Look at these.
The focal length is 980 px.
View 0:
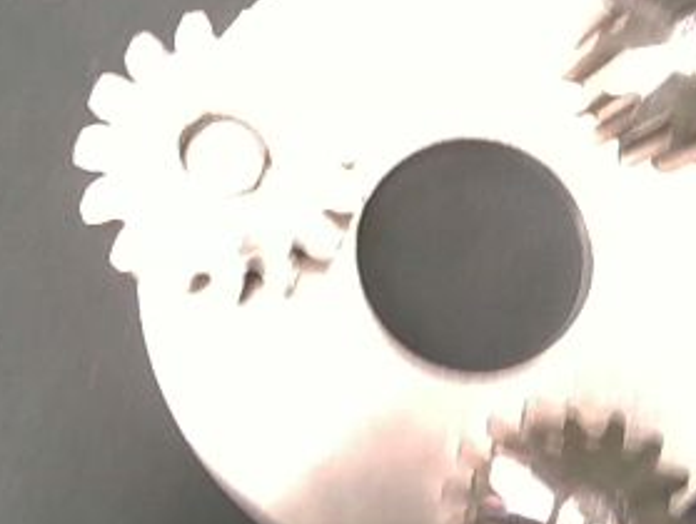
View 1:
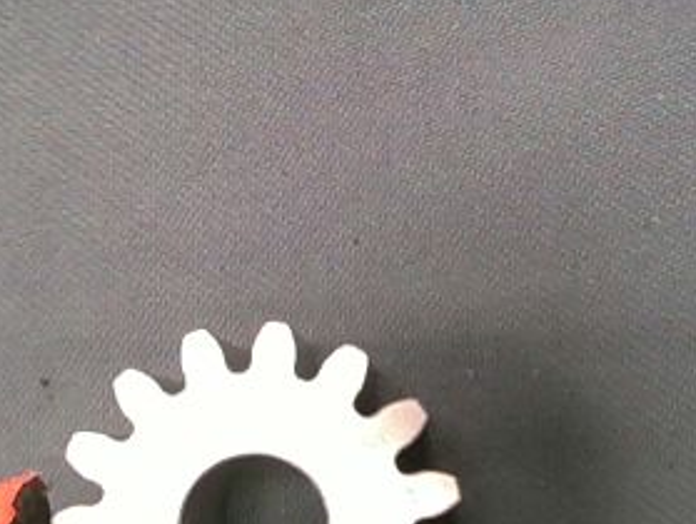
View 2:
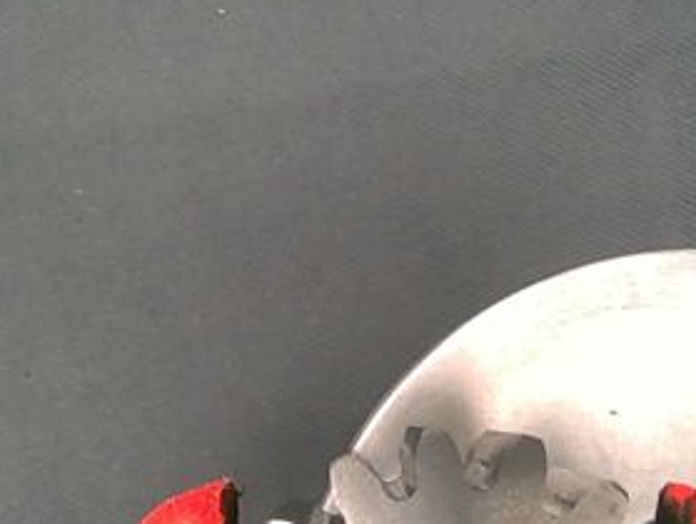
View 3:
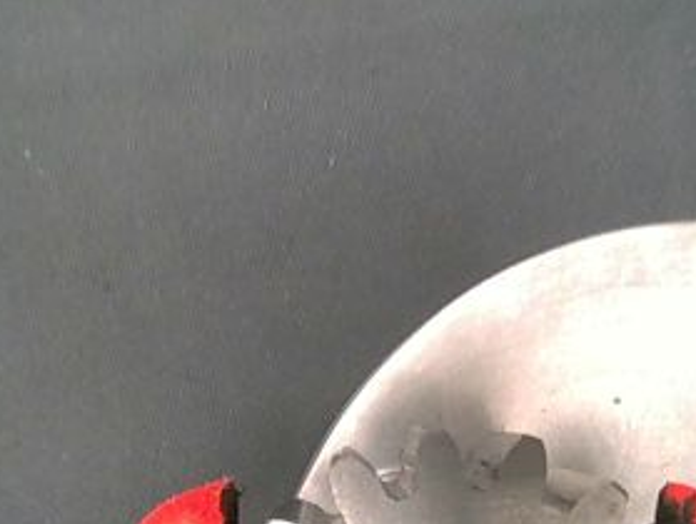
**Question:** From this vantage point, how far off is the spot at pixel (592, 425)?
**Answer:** 5.9 in

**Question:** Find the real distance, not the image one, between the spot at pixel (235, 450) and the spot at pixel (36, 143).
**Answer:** 2.2 in

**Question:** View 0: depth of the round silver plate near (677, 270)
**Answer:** 8.3 in

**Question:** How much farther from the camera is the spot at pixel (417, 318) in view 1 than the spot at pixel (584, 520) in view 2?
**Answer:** 1.8 in

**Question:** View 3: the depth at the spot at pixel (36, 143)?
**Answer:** 6.0 in

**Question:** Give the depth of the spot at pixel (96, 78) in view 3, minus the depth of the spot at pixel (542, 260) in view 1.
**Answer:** 1.1 in

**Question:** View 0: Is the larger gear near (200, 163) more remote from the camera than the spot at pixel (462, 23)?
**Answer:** no

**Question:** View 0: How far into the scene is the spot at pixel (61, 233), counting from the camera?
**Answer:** 8.0 in

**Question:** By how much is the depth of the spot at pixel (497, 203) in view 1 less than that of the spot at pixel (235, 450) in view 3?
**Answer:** 0.9 in

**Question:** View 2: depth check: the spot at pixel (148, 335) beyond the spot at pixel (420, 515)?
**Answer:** yes

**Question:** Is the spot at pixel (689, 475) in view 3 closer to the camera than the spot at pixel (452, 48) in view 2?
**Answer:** yes

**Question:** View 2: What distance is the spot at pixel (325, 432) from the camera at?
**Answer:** 6.6 in

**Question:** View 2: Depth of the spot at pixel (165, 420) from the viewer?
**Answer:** 6.5 in

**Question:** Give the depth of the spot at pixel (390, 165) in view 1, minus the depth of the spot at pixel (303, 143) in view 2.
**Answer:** -1.6 in

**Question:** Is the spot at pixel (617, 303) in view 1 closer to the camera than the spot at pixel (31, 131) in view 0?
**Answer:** yes

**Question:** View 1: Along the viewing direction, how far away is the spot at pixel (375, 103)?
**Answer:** 5.2 in

